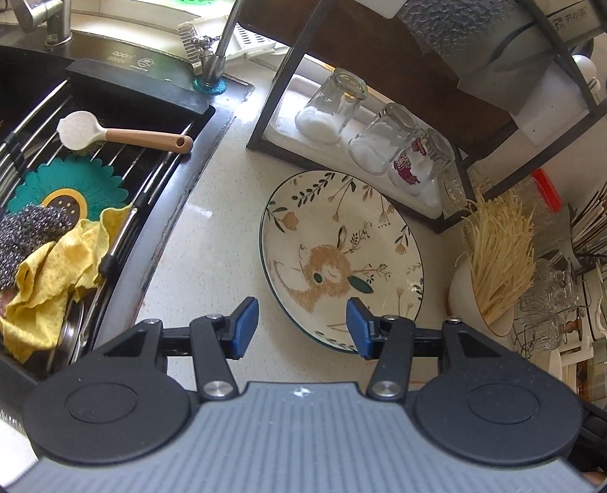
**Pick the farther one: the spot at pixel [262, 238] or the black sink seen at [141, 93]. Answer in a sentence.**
Depth comparison of the spot at pixel [262, 238] and the black sink seen at [141, 93]: the farther is the black sink seen at [141, 93].

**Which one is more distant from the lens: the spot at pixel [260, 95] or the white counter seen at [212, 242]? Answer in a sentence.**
Looking at the spot at pixel [260, 95] and the white counter seen at [212, 242], the one further back is the spot at pixel [260, 95].

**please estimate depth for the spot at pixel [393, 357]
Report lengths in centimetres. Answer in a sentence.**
The estimated depth of the spot at pixel [393, 357] from the camera is 7.5 centimetres.

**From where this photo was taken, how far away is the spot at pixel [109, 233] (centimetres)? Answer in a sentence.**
In camera coordinates, the spot at pixel [109, 233] has a depth of 20.9 centimetres.

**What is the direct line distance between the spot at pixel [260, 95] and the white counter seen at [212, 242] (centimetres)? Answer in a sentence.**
The distance separating the spot at pixel [260, 95] and the white counter seen at [212, 242] is roughly 22.3 centimetres.

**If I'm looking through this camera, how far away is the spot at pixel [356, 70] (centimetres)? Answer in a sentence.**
In this image, the depth of the spot at pixel [356, 70] is roughly 29.1 centimetres.

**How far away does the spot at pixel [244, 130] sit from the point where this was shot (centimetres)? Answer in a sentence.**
In camera coordinates, the spot at pixel [244, 130] has a depth of 30.0 centimetres.

